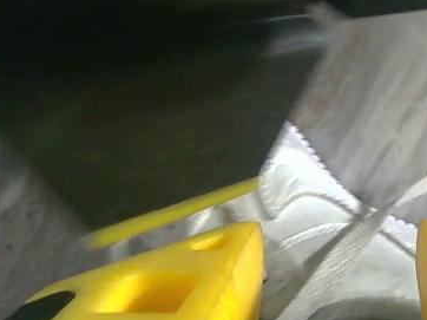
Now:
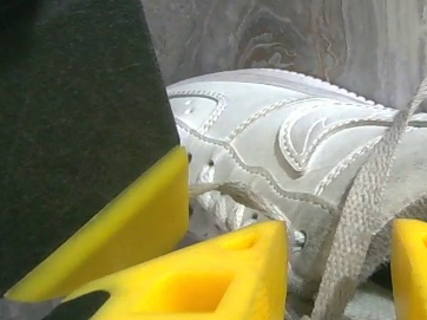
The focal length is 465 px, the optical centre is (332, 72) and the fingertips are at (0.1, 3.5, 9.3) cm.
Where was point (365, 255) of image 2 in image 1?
[309, 318]
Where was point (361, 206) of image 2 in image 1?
[326, 279]
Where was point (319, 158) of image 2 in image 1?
[290, 213]
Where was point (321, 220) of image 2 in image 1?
[284, 272]
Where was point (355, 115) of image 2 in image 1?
[327, 189]
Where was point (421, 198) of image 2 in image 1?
[365, 297]
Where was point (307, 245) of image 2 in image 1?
[266, 286]
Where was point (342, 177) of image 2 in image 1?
[310, 243]
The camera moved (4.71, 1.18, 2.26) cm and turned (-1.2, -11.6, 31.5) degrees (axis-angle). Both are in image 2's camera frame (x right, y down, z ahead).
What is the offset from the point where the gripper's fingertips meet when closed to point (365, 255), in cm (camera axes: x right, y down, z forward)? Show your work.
Same point in image 1: (309, 318)
Lens distortion: small
With the camera's turn undone = (309, 318) rotated by (1.2, 11.6, -31.5) degrees = (533, 265)
Parallax in x = 533 − 365 = 168 px
Pixels from centre = 533 − 332 = 201 px
Depth = (focal length × move right − pixels from centre × move ahead) / parallax = (465 × 4.71 − 201 × 2.26) / 168 = (2190.15 − 454.26) / 168 = 1735.89 / 168 = 10.3 cm
Right of the camera = (x − centre x) × depth / focal length = (365 − 332) × 10.3 / 465 = 0.7 cm
Down from the camera = (y − centre y) × depth / focal length = (255 − 72) × 10.3 / 465 = 4.1 cm
From the fingertips = (right, down, depth) − fingertips = (0.7, 4.1, 10.3) − (0.1, 3.5, 9.3) = (0.6, 0.6, 1.0) cm
Between the fingers? maybe
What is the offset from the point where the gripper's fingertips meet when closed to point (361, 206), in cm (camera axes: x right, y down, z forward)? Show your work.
Same point in image 1: (326, 279)
Lens distortion: small
With the camera's turn undone = (326, 279) rotated by (1.2, 11.6, -31.5) degrees = (527, 222)
Parallax in x = 527 − 361 = 166 px
Pixels from centre = 527 − 332 = 195 px
Depth = (focal length × move right − pixels from centre × move ahead) / parallax = (465 × 4.71 − 195 × 2.26) / 166 = (2190.15 − 440.7) / 166 = 1749.45 / 166 = 10.5 cm
Right of the camera = (x − centre x) × depth / focal length = (361 − 332) × 10.5 / 465 = 0.7 cm
Down from the camera = (y − centre y) × depth / focal length = (206 − 72) × 10.5 / 465 = 3.0 cm
From the fingertips = (right, down, depth) − fingertips = (0.7, 3.0, 10.5) − (0.1, 3.5, 9.3) = (0.6, -0.5, 1.2) cm
Between the fingers? maybe
